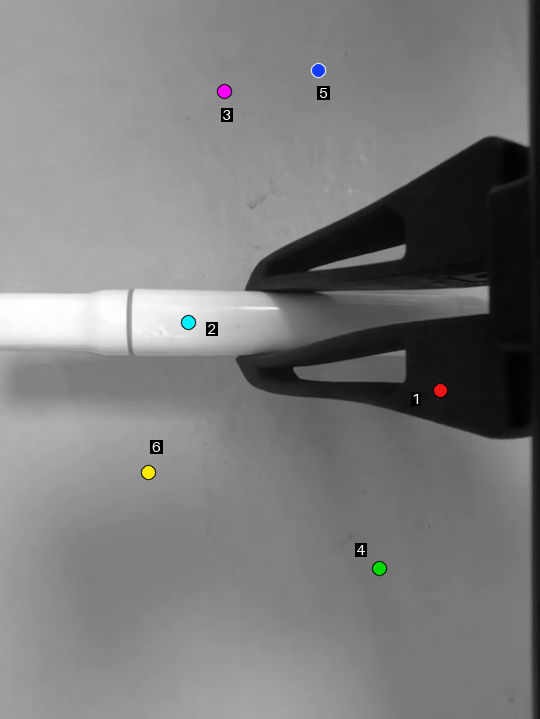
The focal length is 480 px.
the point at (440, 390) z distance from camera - 93 millimeters
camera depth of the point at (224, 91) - 151 millimeters
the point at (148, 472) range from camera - 150 millimeters
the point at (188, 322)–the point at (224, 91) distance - 74 millimeters
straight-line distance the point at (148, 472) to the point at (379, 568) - 80 millimeters
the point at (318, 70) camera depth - 152 millimeters
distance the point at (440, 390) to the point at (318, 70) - 116 millimeters
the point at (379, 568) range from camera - 155 millimeters
